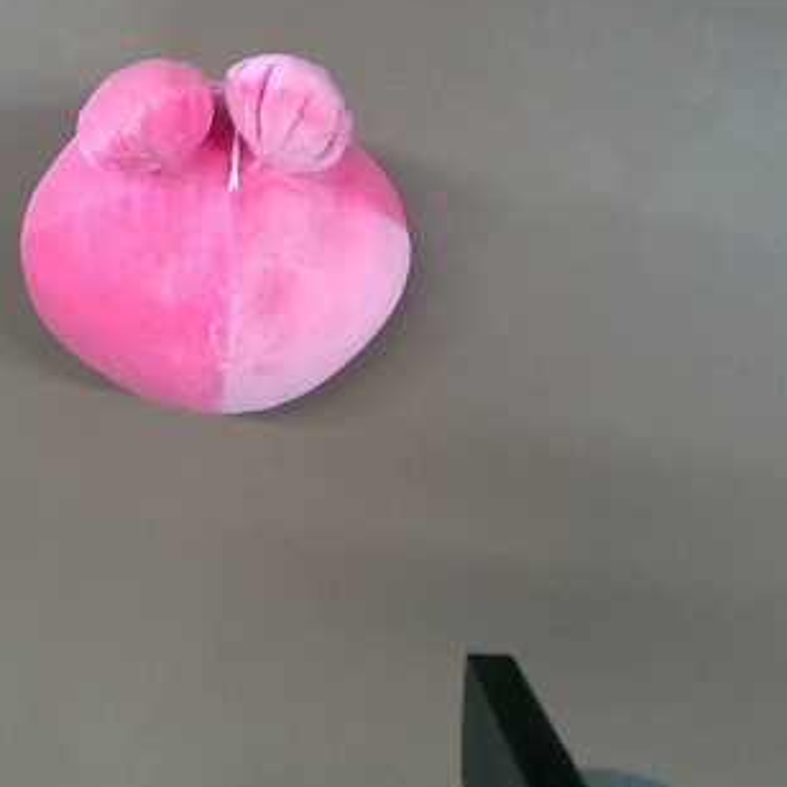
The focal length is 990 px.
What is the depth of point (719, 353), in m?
0.575
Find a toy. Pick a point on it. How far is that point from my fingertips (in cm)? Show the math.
Where the fingertips would meet: at (184, 678), depth ~ 16.4 cm
Toy: at (218, 249), depth ~ 42.4 cm
Forward = object depth - fingertip depth = 42.4 - 16.4 = 26.0 cm
Right of the fingertips ~ -0.2 cm
Down from the fingertips ~ -8.9 cm
Total distance = sqrt(forward**2 + right**2 + down**2) = sqrt(26.0**2 + (-0.2)**2 + (-8.9)**2) = 27.5 cm
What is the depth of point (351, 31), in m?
0.544
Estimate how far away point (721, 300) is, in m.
0.570
